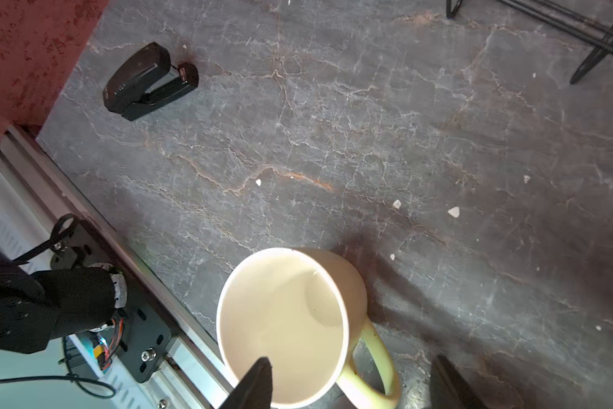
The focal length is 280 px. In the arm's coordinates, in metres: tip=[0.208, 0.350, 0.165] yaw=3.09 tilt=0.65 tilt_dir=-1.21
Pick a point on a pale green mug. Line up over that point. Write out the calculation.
Pale green mug: pixel (282, 326)
Going straight down, the gripper lands at: (400, 303)
Offset right in the picture ≈ -0.083 m
Offset up in the picture ≈ -0.011 m
Picture right, in the arm's axes = (cos(yaw), sin(yaw)) = (cos(3.09), sin(3.09)) = (-0.999, 0.052)
Picture up, in the arm's axes = (-sin(yaw), cos(yaw)) = (-0.052, -0.999)
Move = offset right × picture right + offset up × picture up = -0.083 × (-0.999, 0.052) + (-0.011) × (-0.052, -0.999) = (0.083, 0.007) m
Target = tip + move = (0.208, 0.350) + (0.083, 0.007) = (0.291, 0.357) m
Distance to move = √(0.083² + 0.007²) = 0.083 m
Lined up before moving (within 0.02 m)? 0.083 ≥ 0.02, so no
